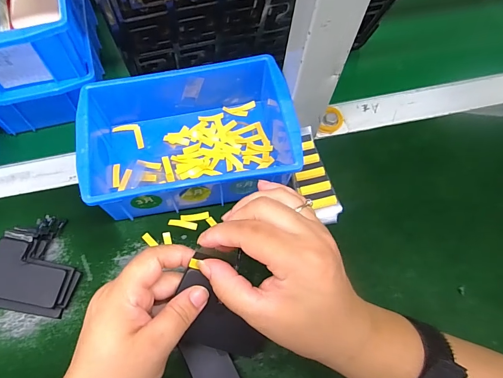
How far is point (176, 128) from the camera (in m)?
0.30
